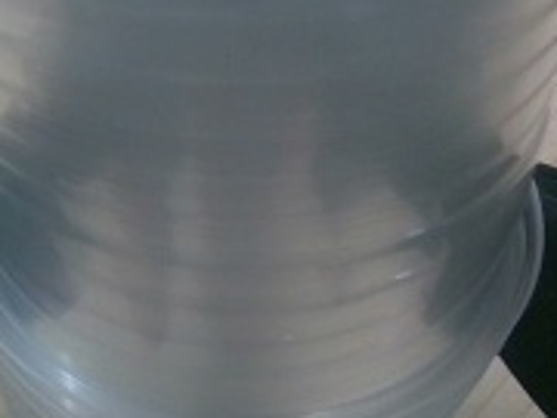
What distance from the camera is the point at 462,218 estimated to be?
80 millimetres

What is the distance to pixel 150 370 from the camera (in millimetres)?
79

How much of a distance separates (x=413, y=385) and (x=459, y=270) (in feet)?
0.056

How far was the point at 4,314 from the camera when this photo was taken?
8.3 cm

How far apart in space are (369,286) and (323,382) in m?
0.014

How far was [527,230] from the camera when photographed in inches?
3.60

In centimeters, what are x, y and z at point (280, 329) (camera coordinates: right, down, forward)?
(0.0, 1.3, 7.7)

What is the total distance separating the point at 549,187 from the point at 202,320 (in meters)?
0.051

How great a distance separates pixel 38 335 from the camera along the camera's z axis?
0.082m

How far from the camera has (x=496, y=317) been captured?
0.304 feet

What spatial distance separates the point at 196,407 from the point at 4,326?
0.027 metres

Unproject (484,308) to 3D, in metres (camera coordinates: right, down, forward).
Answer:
(0.025, 0.012, 0.091)

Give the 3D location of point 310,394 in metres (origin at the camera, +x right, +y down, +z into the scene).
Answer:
(0.003, 0.022, 0.083)

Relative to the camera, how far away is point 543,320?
3.72 inches

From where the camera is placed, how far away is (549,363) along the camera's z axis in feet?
0.311

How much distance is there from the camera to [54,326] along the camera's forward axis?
0.080 m

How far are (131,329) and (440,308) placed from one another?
0.037 m
